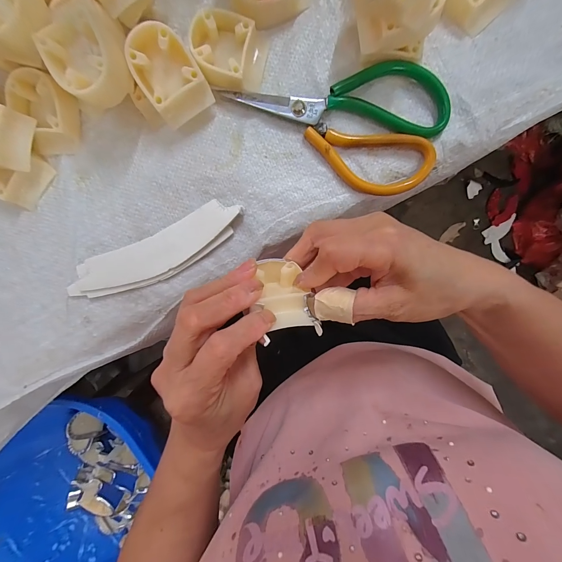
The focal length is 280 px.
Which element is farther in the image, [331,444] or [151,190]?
[151,190]

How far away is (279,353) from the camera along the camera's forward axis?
37.4 centimetres

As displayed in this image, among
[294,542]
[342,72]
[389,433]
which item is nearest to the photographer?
[294,542]

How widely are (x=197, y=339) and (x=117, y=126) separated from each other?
0.715ft

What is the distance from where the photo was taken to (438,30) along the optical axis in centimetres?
23.6

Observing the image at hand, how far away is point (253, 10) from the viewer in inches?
8.85

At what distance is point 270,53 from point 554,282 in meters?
1.00

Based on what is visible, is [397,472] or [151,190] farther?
[151,190]

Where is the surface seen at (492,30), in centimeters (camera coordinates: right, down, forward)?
(17.5, -20.7, 23.4)

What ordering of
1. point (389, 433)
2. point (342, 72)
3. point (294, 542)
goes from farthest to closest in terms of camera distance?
point (342, 72), point (389, 433), point (294, 542)

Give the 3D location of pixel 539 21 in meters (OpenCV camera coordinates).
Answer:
(0.210, -0.211, 0.230)

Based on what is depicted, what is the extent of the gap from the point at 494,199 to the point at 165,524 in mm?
1131

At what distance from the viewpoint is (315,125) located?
24.0cm

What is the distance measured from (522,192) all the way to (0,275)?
1.25 m

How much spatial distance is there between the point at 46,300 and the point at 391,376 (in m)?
0.33

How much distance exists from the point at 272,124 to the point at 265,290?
5.88 inches

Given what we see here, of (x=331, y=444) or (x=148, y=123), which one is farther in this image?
(x=148, y=123)

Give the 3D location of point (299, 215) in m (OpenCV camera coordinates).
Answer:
(0.016, -0.058, 0.252)

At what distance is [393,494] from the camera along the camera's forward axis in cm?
16.7

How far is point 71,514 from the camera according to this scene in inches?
22.11

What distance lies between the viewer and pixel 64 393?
35.0 centimetres

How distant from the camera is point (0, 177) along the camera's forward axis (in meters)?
0.26

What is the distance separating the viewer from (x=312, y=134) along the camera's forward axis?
0.24 m
